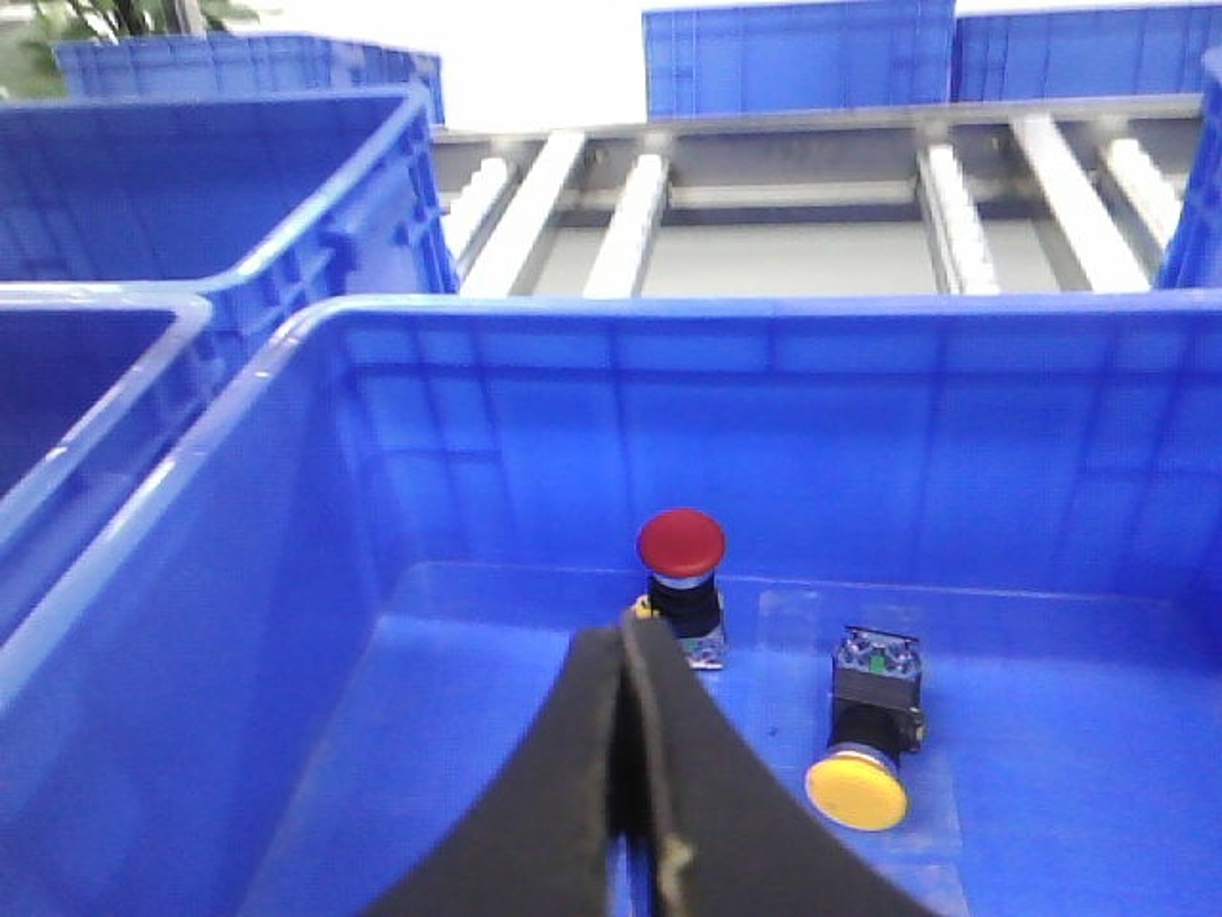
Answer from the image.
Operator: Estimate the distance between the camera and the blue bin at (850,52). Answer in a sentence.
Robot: The depth is 101.3 centimeters.
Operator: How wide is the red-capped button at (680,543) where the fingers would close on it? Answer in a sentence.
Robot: It's about 3.6 centimeters across.
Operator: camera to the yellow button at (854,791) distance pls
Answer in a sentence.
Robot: The depth is 35.0 centimeters.
